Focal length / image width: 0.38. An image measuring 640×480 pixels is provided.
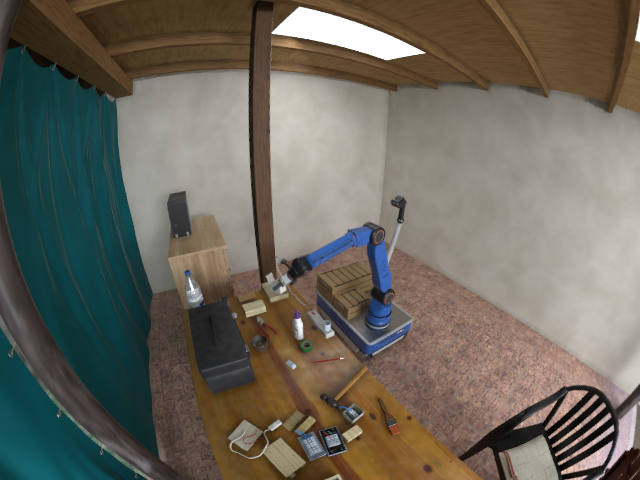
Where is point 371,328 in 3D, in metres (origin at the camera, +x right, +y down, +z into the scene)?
(0.408, 0.701, 1.804)

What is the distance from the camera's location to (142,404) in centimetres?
108.8

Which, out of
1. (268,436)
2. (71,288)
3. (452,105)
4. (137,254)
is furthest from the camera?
(452,105)

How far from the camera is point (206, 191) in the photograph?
2.45 metres

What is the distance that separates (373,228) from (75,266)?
5.775 feet

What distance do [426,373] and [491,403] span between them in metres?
0.66

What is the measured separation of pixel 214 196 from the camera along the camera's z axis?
2.52 meters

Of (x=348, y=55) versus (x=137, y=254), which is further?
(x=137, y=254)

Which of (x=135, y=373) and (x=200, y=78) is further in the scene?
(x=200, y=78)

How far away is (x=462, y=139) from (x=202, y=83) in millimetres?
2992

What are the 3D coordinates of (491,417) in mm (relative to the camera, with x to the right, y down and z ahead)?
(1313, 1359, 1166)

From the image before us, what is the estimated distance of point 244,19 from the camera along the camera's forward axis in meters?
1.06

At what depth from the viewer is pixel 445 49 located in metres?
1.35

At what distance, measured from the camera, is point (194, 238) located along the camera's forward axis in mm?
1763

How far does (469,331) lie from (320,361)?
1914 mm

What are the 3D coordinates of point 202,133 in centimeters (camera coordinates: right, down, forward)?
(-124.2, -112.5, 218.5)

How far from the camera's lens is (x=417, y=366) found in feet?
5.76

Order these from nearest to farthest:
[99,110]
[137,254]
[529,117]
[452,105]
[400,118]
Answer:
[99,110] → [529,117] → [137,254] → [452,105] → [400,118]

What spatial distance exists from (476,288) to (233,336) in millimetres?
2920

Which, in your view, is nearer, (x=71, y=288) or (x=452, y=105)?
(x=71, y=288)

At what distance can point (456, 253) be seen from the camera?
2824mm

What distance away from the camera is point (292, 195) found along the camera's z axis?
3034mm

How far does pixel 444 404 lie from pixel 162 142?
3479 mm
